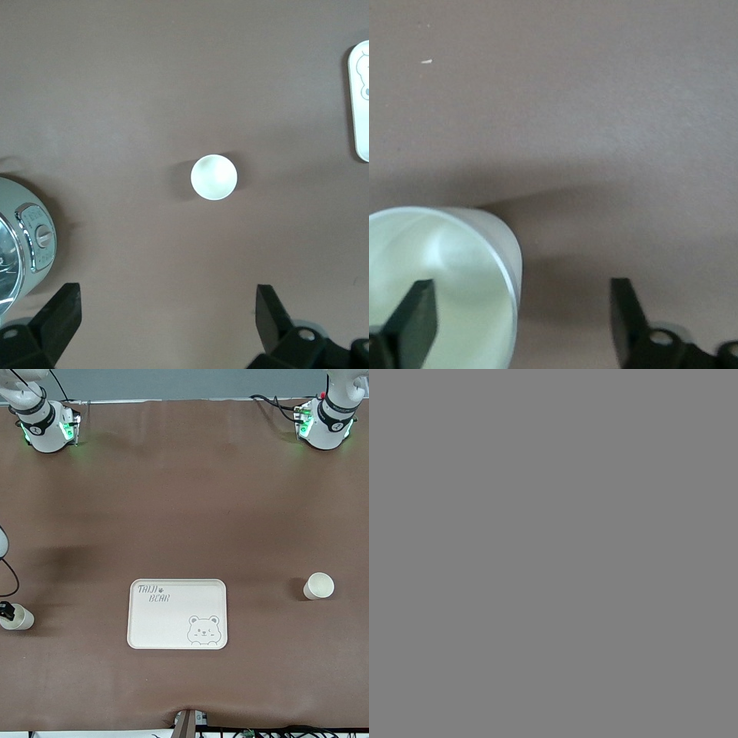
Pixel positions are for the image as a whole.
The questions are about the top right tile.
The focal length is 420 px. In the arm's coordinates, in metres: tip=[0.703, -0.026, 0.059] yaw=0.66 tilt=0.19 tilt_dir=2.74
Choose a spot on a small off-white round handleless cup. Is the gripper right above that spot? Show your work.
Small off-white round handleless cup: at (467, 303)
Where the gripper would land: (522, 294)
Error right in the image ~ -0.036 m
Error up in the image ~ -0.018 m
Image right, in the arm's axes = (cos(yaw), sin(yaw)) = (cos(0.66), sin(0.66)) = (0.790, 0.613)
Image up, in the arm's axes = (-sin(yaw), cos(yaw)) = (-0.613, 0.790)
Move = error right * image right + error up * image up = -0.036 * (0.790, 0.613) + (-0.018) * (-0.613, 0.790) = (-0.017, -0.036) m
Goal = tip + move = (0.703, -0.026) + (-0.017, -0.036) = (0.686, -0.062) m
Distance to move = sqrt((-0.017)**2 + (-0.036)**2) = 0.040 m
Lined up (within 0.02 m)? 0.040 >= 0.02, so no
